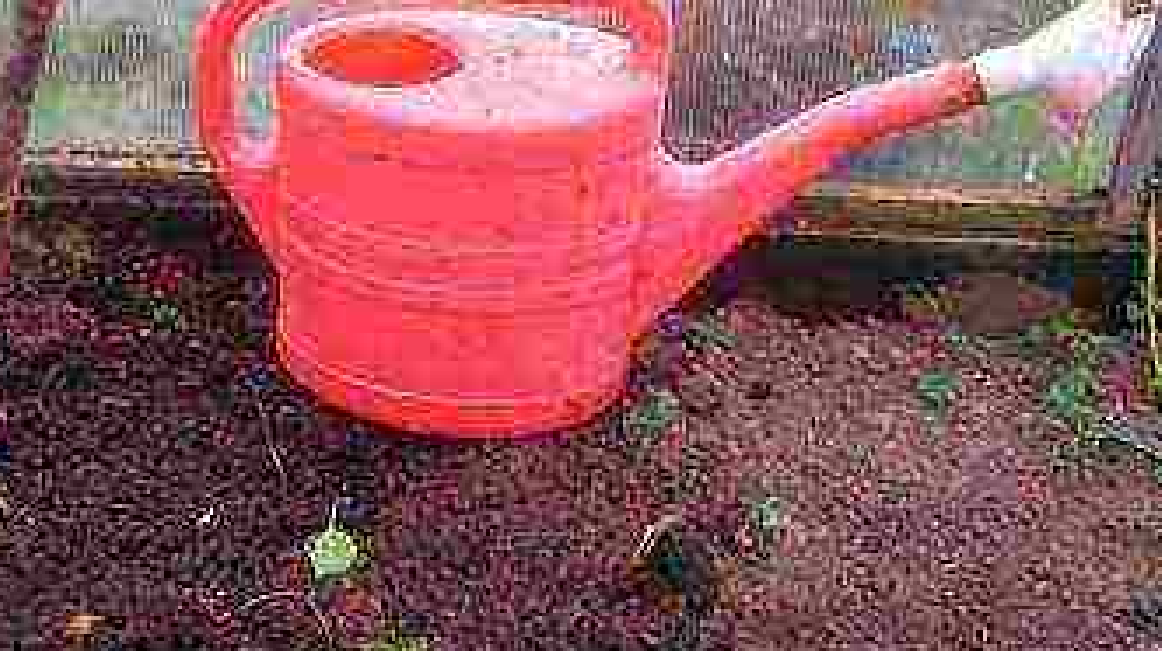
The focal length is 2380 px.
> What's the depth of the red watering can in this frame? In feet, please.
5 ft
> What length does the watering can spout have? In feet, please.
1 ft
